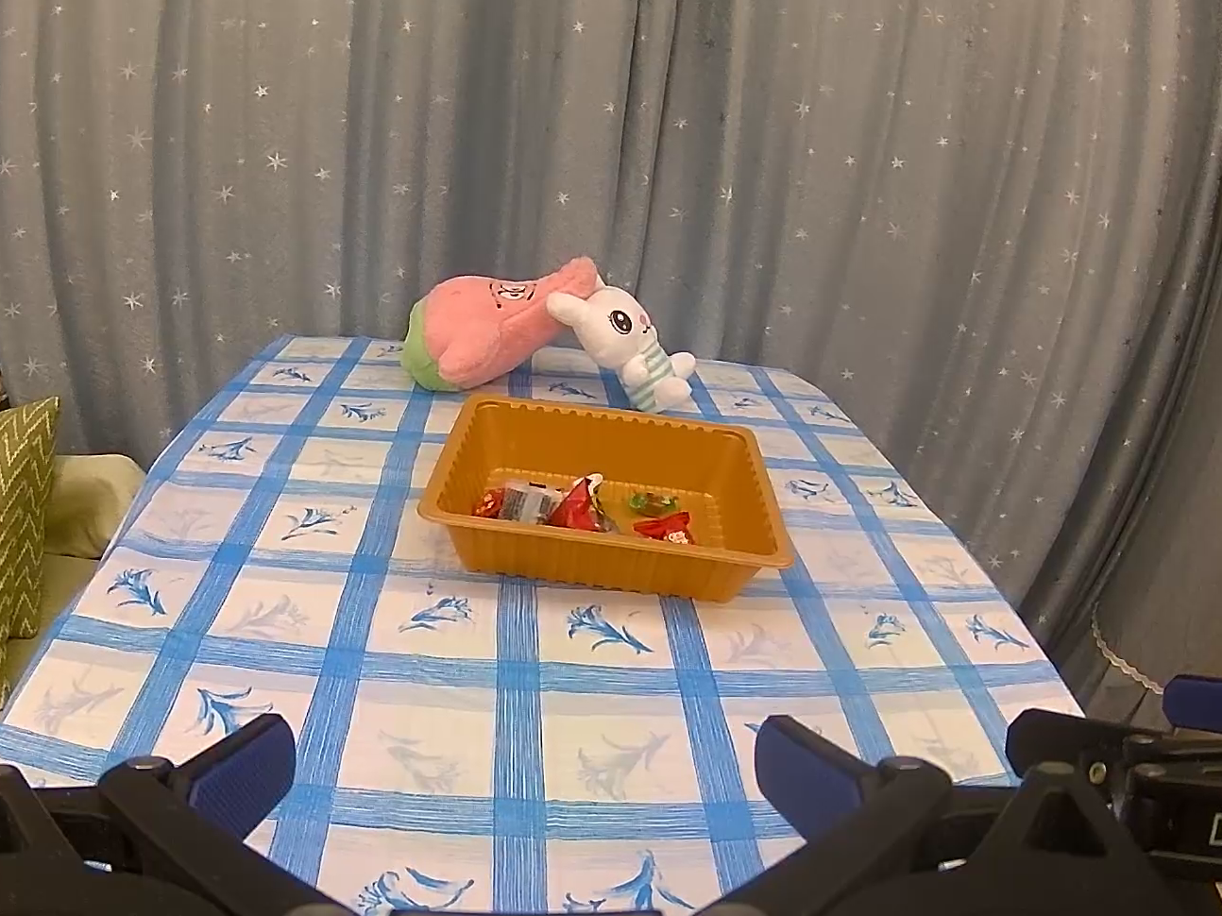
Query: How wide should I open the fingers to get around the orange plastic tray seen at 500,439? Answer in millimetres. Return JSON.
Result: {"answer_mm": 272}
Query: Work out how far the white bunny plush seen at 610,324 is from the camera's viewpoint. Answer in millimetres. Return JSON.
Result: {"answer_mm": 746}
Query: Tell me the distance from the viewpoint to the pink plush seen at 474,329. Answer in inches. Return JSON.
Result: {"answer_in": 29.7}
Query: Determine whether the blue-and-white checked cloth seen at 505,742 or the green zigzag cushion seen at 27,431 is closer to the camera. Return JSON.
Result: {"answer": "blue-and-white checked cloth"}
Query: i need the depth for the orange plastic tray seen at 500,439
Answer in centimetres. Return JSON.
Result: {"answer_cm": 65.8}
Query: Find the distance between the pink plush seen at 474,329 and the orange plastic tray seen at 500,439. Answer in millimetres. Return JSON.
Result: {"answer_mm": 174}
